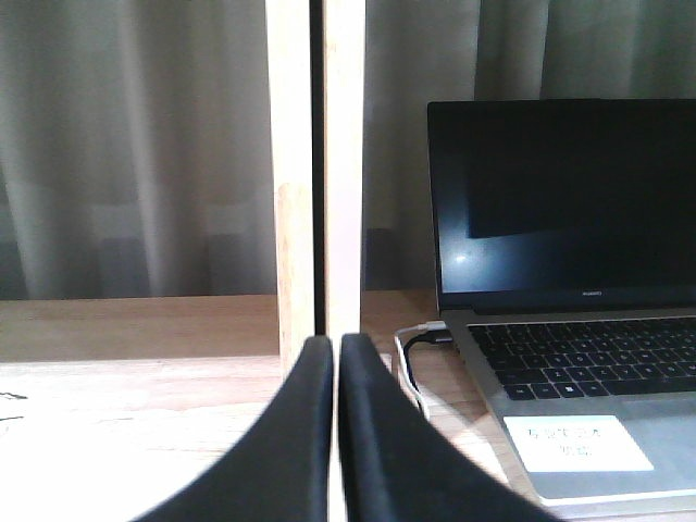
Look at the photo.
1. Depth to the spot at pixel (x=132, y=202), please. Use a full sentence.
Looking through the camera, the spot at pixel (x=132, y=202) is about 614 millimeters away.
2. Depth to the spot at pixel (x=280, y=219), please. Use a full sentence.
Looking through the camera, the spot at pixel (x=280, y=219) is about 225 millimeters away.
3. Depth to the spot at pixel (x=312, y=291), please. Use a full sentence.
Looking through the camera, the spot at pixel (x=312, y=291) is about 234 millimeters away.
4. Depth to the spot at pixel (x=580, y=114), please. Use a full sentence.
Looking through the camera, the spot at pixel (x=580, y=114) is about 538 millimeters away.
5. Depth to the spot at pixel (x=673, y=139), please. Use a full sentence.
Looking through the camera, the spot at pixel (x=673, y=139) is about 540 millimeters away.
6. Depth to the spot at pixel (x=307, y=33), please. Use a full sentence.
Looking through the camera, the spot at pixel (x=307, y=33) is about 212 millimeters away.
